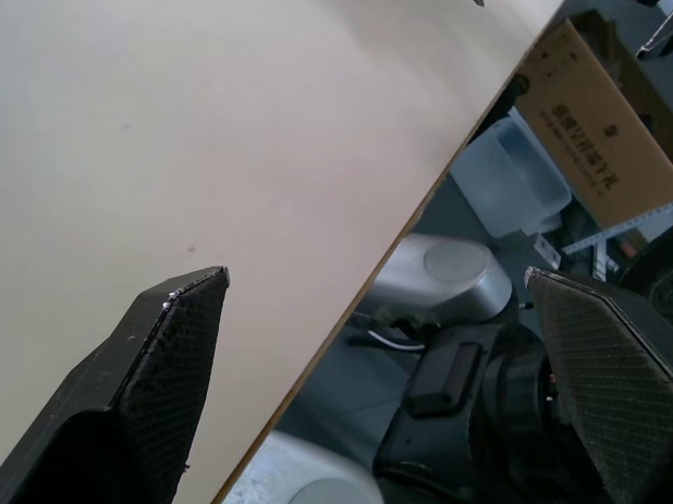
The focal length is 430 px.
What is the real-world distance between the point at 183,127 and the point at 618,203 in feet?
3.738

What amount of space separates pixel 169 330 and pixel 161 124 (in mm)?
103

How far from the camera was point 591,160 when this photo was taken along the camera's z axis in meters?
1.000

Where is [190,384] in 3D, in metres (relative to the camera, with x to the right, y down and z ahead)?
(-0.027, 0.024, 0.078)

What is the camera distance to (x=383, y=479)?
0.958ft

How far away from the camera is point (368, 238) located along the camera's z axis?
18.0 centimetres

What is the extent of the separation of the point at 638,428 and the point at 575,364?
0.76 inches

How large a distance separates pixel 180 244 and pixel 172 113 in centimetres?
5.1

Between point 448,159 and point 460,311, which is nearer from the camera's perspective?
point 448,159

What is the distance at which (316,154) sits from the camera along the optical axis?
0.599 feet

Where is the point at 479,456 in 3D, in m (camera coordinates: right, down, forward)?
(0.082, 0.118, 0.245)

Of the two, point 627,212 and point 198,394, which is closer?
point 198,394

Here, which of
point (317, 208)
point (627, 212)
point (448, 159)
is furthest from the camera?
point (627, 212)

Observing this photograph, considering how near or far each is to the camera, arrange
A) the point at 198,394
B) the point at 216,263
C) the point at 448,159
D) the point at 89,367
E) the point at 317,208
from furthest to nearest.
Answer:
the point at 448,159
the point at 317,208
the point at 216,263
the point at 198,394
the point at 89,367

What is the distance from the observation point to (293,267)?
0.507ft

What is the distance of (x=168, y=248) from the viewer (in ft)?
0.434

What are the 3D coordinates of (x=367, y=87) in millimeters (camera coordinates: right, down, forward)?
(16, -85, 219)

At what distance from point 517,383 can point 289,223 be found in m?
0.176

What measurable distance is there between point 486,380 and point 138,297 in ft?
0.802

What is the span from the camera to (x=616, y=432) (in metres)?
0.070

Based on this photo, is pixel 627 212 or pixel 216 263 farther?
pixel 627 212

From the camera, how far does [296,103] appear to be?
0.187 metres

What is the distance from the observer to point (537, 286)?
0.099 meters
